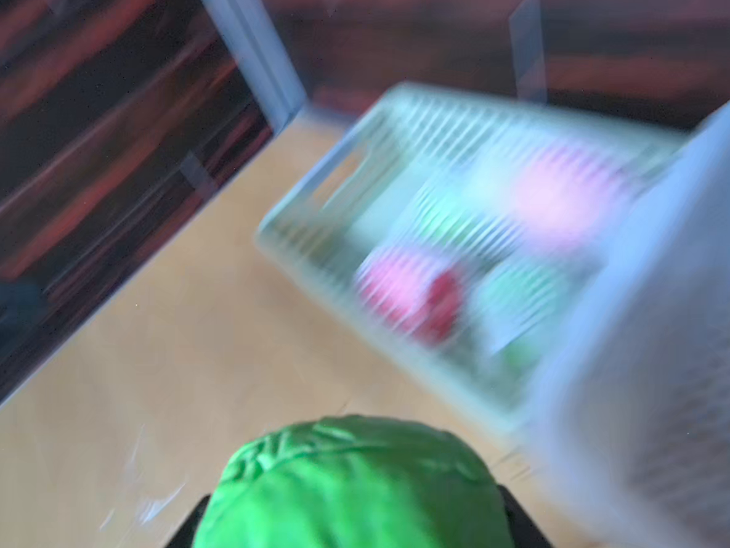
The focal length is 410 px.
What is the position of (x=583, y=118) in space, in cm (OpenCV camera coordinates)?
(18.4, -12.3, 36.4)

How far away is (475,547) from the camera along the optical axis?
6.6cm

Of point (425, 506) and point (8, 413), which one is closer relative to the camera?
point (425, 506)

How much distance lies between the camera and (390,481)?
0.222 feet

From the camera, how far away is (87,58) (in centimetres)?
53.5

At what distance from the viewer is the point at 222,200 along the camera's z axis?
0.624 m

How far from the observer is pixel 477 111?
386 millimetres

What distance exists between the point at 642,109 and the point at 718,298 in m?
0.138

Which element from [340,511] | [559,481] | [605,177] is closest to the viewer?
[340,511]

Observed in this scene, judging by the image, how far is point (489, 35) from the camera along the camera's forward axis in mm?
367

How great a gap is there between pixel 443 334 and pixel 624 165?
0.163 metres

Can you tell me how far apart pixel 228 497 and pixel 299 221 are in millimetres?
363

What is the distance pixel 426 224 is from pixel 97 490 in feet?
1.335

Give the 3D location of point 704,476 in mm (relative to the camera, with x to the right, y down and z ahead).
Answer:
(195, 109, 250)

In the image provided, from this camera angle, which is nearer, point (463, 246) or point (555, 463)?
point (555, 463)

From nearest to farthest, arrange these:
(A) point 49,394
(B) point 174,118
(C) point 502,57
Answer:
(C) point 502,57, (A) point 49,394, (B) point 174,118

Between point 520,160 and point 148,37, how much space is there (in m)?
0.552

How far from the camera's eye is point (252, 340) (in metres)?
0.438

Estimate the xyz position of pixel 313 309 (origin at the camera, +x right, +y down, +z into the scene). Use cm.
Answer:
(-5.4, 3.5, 43.1)

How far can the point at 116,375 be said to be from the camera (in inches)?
19.11

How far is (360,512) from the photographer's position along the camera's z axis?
2.53 inches

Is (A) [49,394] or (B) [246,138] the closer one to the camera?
(A) [49,394]

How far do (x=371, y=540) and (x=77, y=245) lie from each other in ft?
2.326
